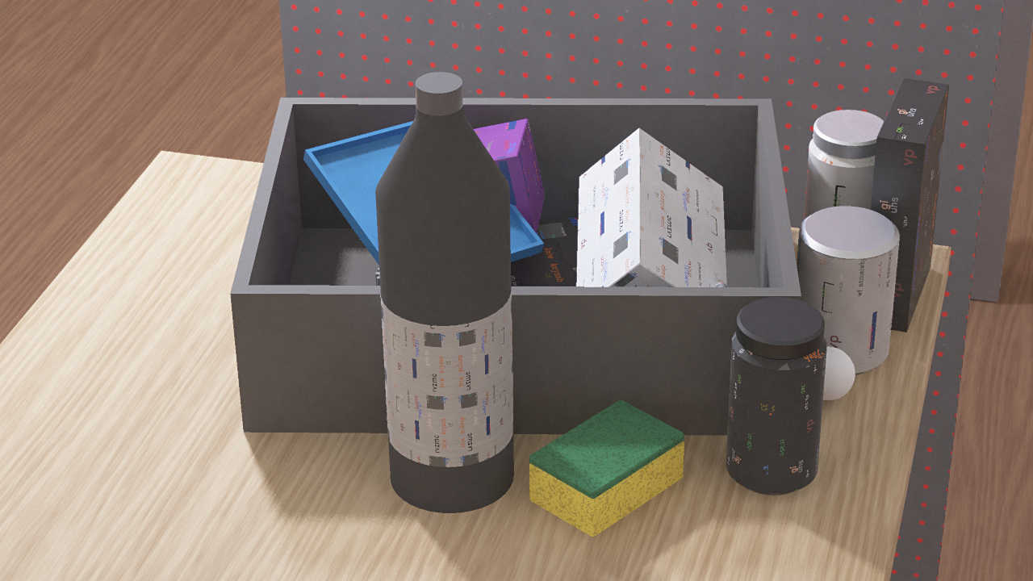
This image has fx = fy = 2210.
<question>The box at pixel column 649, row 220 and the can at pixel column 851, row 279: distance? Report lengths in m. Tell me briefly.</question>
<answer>roughly 0.16 m</answer>
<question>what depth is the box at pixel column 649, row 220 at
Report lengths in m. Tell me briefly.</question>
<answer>About 1.61 m.</answer>
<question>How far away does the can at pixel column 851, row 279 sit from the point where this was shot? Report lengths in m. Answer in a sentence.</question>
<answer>The can at pixel column 851, row 279 sits about 1.62 m away.</answer>
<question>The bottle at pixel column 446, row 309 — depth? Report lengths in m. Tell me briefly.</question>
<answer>1.44 m or so.</answer>
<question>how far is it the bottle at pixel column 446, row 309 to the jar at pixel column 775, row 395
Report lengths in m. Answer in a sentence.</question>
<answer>I get 0.23 m.</answer>
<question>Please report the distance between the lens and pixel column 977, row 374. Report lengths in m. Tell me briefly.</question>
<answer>3.00 m.</answer>
